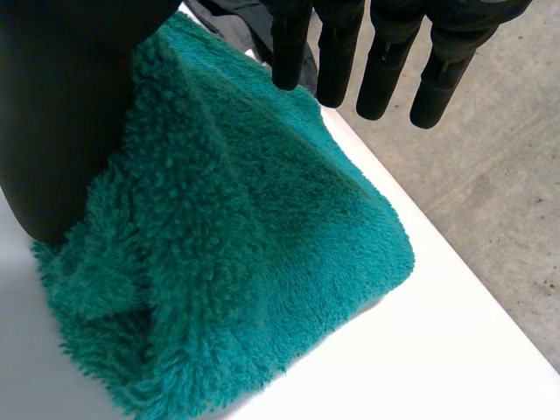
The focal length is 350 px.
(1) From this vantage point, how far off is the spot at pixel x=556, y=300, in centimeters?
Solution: About 52.4 cm.
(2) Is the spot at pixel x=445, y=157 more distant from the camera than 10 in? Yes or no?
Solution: Yes.
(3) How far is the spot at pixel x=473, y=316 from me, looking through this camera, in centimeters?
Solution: About 37.1 cm.
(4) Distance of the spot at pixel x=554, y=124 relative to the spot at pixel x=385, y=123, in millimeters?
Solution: About 284 mm.
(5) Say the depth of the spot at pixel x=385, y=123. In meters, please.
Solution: About 0.728 m.
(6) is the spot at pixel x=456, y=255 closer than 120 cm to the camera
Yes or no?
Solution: Yes.
